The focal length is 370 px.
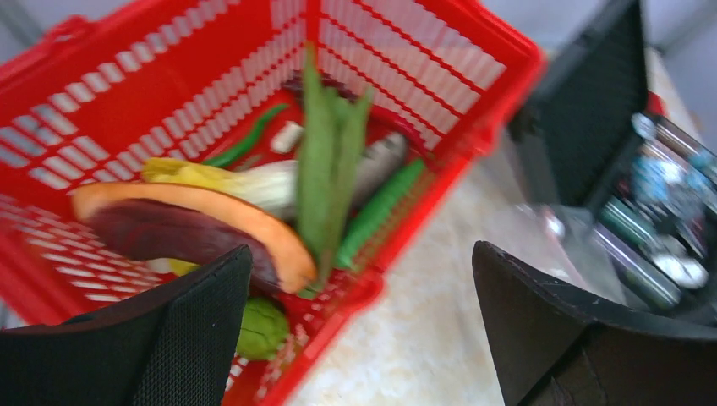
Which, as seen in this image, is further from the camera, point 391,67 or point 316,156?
point 391,67

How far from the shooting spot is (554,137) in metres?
0.461

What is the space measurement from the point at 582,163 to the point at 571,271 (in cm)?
16.4

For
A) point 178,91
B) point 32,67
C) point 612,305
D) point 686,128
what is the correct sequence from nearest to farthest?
1. point 612,305
2. point 32,67
3. point 178,91
4. point 686,128

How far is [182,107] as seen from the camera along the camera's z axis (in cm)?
41.9

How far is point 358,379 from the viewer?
45.4 centimetres

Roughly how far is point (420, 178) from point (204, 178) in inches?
10.63

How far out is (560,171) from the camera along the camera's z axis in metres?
0.487

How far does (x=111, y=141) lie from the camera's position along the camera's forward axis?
1.207ft

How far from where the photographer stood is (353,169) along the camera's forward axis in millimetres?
418

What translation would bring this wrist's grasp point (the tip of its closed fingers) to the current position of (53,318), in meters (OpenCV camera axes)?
(-0.185, 0.049, 0.065)

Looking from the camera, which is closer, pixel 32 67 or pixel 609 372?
pixel 609 372

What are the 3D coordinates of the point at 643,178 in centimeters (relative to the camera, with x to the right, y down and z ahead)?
(42.7, -3.7, 55.3)

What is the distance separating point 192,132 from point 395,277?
327mm

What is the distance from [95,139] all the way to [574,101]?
1.850 ft

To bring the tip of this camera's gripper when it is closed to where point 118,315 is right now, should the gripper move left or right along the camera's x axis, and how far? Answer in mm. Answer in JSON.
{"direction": "left", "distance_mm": 53}

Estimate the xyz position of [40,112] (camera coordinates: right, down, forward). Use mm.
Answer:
(-267, -74, 297)

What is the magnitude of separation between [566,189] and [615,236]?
0.325ft

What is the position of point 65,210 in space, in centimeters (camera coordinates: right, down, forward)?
(-29.9, 0.7, 36.1)

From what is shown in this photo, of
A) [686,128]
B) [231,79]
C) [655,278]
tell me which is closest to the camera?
[231,79]

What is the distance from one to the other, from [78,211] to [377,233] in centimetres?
31.0

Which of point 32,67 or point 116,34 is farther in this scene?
point 116,34

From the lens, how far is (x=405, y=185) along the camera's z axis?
0.504m

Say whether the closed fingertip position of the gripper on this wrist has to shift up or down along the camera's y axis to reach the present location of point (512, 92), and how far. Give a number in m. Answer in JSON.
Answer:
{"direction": "up", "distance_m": 0.122}

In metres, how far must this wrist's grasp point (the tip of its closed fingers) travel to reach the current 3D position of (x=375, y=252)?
0.151

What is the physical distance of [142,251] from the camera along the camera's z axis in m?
0.371

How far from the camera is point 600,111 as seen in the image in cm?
54.5
